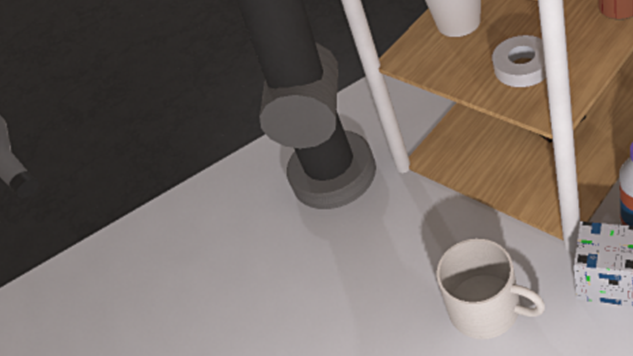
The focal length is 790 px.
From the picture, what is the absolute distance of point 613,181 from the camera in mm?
1007

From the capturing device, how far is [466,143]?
1.12 metres

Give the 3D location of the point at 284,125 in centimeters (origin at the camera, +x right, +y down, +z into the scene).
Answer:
(-4.0, -6.7, 101.3)

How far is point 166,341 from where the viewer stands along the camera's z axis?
1064mm

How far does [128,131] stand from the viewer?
239.2 cm

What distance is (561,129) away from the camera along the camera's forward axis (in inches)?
31.63

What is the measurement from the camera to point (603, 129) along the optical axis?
41.95 inches

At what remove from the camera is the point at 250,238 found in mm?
1135

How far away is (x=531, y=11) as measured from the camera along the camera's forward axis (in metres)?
0.97

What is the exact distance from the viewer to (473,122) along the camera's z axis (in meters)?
1.14

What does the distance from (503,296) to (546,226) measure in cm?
16.0

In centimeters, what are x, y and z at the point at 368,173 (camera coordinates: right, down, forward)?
(7.5, -0.7, 111.6)

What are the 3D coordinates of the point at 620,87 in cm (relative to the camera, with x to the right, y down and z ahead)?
(44.1, -13.0, 110.5)
